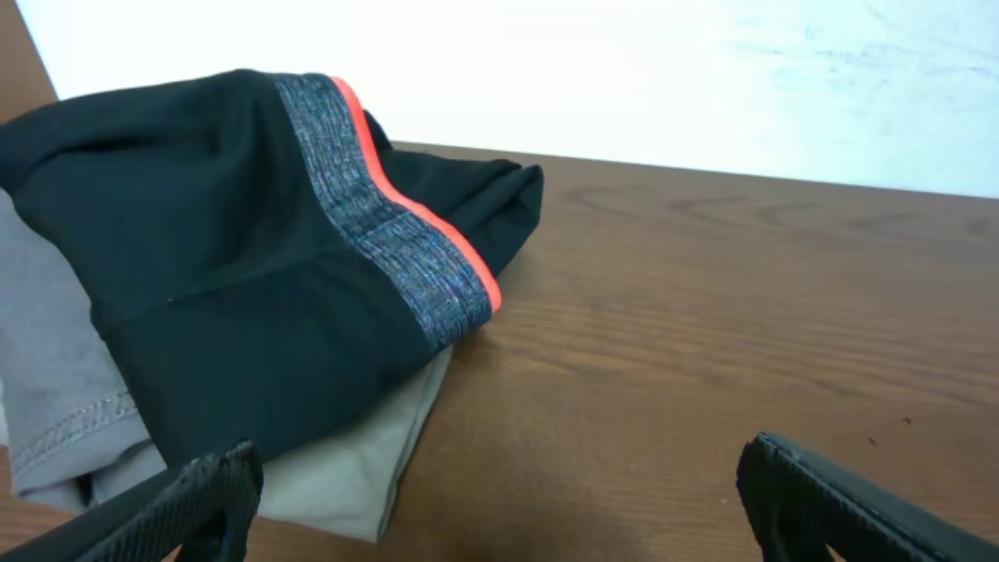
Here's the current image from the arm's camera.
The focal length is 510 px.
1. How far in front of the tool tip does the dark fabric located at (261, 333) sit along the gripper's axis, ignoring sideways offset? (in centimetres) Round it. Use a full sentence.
Along the gripper's pointing direction, the dark fabric located at (261, 333) lies ahead of the fingertips by 9 cm.
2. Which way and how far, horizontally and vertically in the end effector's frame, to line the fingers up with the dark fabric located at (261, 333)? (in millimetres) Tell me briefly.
It's 91 mm left and 30 mm down.
